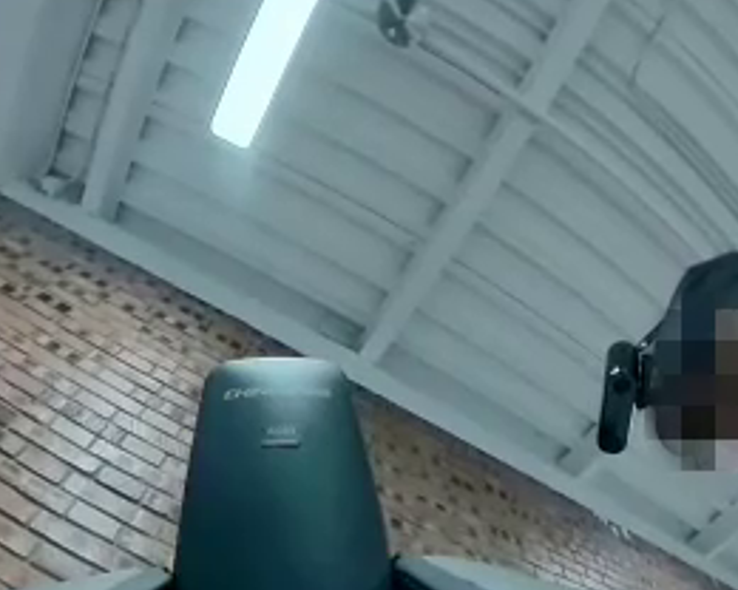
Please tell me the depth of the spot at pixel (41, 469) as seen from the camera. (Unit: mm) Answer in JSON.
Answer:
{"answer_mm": 704}
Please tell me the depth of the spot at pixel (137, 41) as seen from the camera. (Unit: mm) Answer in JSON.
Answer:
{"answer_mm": 1585}
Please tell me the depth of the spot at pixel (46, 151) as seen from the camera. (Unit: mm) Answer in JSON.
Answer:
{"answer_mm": 1791}
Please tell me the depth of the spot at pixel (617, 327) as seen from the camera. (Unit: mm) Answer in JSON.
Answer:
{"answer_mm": 2256}
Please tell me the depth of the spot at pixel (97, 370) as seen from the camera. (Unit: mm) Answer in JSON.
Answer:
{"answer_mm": 1052}
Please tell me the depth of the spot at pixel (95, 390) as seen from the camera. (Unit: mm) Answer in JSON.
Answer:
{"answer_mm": 985}
